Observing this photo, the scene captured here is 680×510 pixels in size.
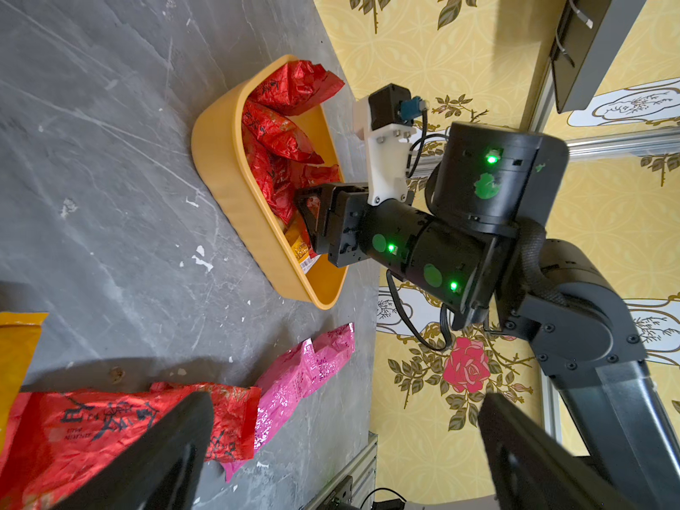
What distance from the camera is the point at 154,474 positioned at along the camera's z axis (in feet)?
0.250

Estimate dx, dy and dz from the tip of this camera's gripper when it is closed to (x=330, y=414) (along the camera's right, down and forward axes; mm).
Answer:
(-18, 213, 411)

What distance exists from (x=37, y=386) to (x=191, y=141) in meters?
0.181

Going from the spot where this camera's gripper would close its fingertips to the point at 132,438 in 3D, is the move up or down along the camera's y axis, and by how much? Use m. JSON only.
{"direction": "down", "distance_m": 0.055}

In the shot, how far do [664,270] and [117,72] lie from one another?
100.1cm

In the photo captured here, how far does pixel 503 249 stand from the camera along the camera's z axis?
0.191 metres

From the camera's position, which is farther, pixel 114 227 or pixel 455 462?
pixel 455 462

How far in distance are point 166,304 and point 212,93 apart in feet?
0.603

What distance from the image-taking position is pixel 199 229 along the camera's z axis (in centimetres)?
25.3

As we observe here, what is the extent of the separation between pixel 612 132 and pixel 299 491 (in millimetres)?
1005

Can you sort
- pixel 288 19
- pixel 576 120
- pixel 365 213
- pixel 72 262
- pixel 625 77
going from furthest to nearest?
pixel 576 120 → pixel 625 77 → pixel 288 19 → pixel 365 213 → pixel 72 262

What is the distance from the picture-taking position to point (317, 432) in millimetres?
461

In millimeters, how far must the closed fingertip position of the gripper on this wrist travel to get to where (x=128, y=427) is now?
155

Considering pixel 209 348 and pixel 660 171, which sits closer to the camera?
pixel 209 348

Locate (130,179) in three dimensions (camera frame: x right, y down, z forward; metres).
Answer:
(-0.147, -0.050, 0.200)

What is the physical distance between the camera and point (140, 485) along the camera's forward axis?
71 millimetres

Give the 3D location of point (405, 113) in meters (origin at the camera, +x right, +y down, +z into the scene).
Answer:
(0.055, -0.111, 0.236)

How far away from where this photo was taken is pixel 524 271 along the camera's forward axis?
0.180m

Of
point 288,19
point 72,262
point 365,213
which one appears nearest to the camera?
point 72,262

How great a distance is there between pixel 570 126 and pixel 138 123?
904 millimetres

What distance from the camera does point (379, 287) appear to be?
86.4 centimetres

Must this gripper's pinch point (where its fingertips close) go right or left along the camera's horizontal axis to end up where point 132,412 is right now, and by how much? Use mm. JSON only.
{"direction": "left", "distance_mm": 126}

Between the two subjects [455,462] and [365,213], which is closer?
[365,213]

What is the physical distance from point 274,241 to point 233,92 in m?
0.118

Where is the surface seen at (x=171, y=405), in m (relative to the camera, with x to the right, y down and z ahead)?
(-0.115, 0.095, 0.196)

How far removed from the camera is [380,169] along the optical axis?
25.0 centimetres

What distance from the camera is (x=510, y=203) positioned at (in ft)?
0.583
